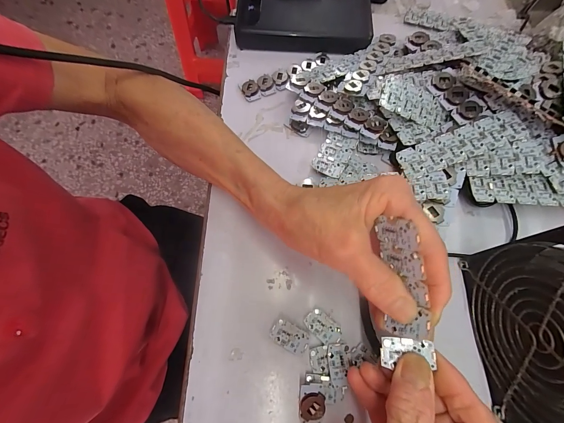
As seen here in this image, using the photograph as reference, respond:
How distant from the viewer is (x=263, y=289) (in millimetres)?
232

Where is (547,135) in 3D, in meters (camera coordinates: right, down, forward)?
(0.234, -0.067, 0.245)

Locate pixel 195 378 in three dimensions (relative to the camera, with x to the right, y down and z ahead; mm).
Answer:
(-65, 125, 209)

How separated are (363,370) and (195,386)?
0.124 m

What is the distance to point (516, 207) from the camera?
0.238m

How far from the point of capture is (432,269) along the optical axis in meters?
0.153

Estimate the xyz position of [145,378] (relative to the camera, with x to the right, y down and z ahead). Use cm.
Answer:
(-16.5, 20.2, 33.7)

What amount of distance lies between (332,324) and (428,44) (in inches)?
11.78

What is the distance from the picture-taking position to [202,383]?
0.208 meters

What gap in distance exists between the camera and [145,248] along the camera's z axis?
1.184 ft

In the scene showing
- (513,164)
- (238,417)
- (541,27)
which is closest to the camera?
(238,417)

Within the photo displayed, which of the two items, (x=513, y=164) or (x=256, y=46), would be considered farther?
(x=256, y=46)

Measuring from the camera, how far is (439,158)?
0.243 meters

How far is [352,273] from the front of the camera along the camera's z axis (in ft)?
0.513

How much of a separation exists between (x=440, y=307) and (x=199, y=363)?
6.80 inches

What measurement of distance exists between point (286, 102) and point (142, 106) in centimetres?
14.1

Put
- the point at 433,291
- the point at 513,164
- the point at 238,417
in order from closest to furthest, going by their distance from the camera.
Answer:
the point at 433,291 < the point at 238,417 < the point at 513,164

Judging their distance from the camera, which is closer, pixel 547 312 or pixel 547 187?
pixel 547 312

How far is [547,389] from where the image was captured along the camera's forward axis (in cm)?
16.3

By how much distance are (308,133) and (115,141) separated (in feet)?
4.096

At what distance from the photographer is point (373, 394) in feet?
0.559

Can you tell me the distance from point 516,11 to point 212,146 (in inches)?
18.00

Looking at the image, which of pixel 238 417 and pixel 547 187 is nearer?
pixel 238 417
